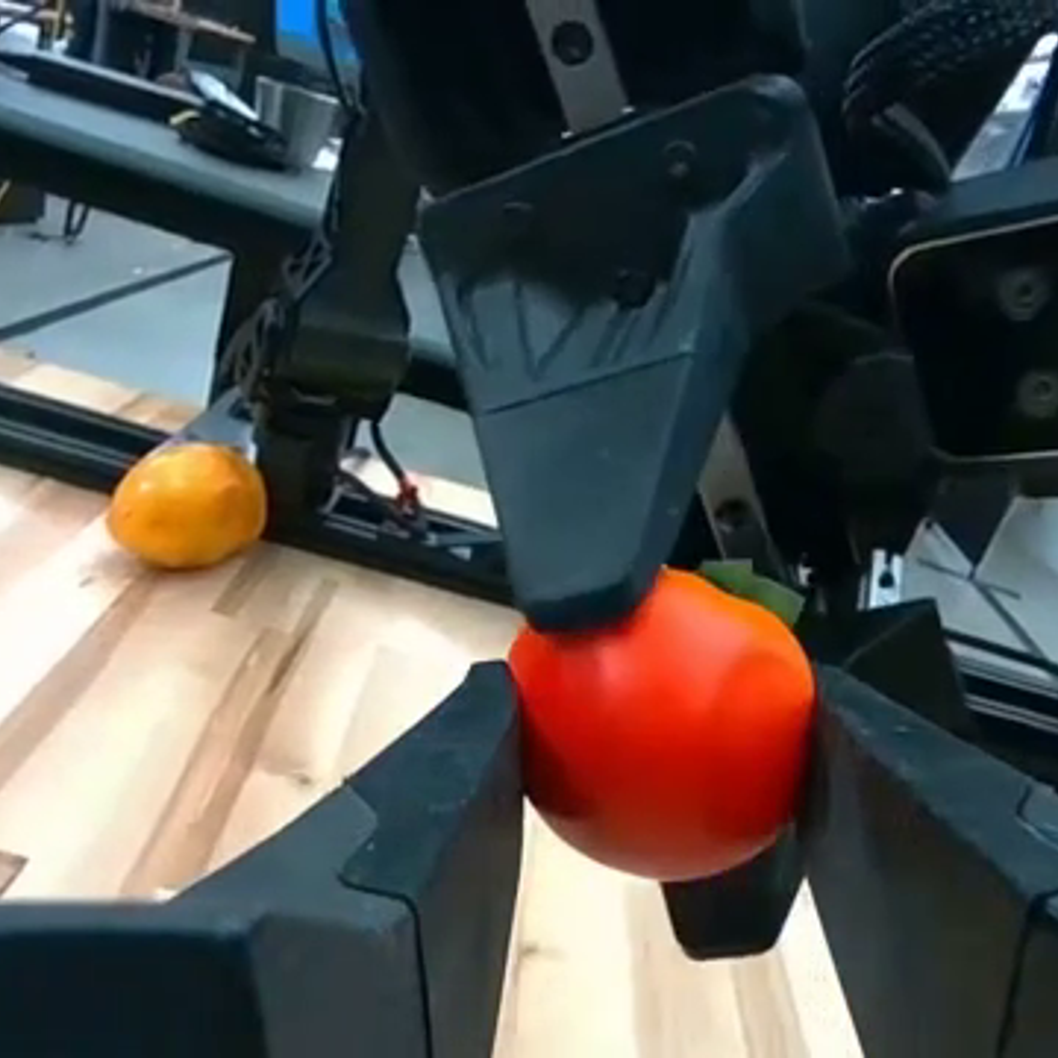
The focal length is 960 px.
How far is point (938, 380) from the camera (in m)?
0.174
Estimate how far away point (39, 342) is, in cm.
303.1
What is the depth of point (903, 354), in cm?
16.9
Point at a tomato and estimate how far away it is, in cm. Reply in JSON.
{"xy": [665, 700], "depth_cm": 8.7}
